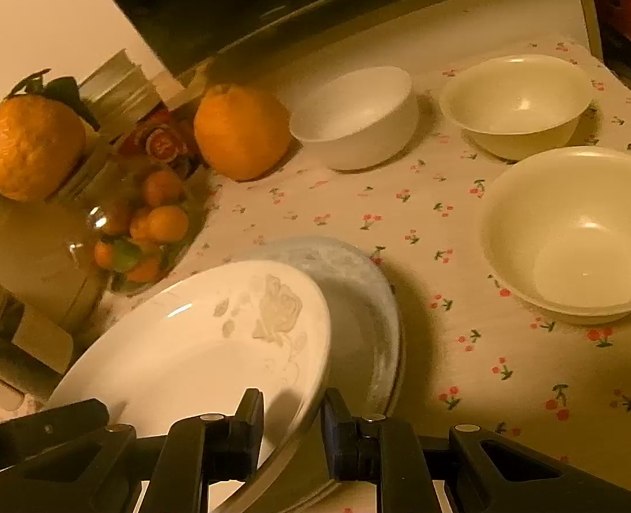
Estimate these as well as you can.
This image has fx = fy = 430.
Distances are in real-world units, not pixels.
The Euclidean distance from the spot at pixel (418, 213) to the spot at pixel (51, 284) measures 33.6 cm.
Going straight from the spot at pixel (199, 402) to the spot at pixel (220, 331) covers 3.7 cm.
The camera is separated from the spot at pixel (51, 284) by 35.9 cm.
